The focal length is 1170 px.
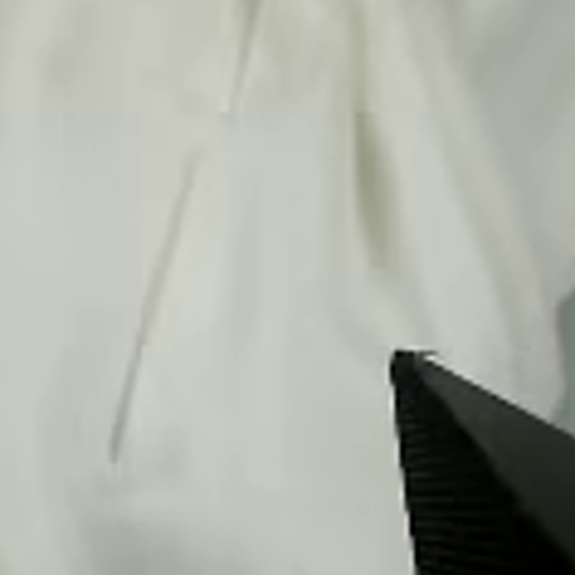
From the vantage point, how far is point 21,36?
11.08 inches

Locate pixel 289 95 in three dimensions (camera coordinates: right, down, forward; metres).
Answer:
(0.001, -0.047, 0.285)

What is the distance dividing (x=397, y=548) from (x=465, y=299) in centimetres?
6.4

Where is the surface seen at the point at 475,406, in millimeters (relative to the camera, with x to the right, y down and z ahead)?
(16, 10, 105)

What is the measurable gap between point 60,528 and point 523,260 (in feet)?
0.44

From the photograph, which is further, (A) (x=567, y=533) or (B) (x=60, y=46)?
(B) (x=60, y=46)

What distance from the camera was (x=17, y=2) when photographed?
0.28 metres

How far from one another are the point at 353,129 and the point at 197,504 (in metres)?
0.10

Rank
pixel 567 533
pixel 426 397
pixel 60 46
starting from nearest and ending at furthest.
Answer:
pixel 567 533 < pixel 426 397 < pixel 60 46

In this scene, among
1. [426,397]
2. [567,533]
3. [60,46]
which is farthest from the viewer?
[60,46]

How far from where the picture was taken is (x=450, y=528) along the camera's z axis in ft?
0.34

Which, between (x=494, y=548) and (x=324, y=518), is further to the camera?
(x=324, y=518)

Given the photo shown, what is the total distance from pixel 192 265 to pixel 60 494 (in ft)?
0.22

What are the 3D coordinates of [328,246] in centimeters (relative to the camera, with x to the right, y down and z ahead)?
(1.0, -1.0, 29.0)

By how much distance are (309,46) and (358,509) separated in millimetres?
115

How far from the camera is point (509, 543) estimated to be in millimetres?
90

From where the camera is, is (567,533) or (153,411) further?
(153,411)

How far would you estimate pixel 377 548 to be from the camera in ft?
0.98

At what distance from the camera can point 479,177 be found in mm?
288

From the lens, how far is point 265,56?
284 millimetres

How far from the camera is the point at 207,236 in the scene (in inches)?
11.47

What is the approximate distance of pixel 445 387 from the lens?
110 millimetres

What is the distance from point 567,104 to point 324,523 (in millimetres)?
119
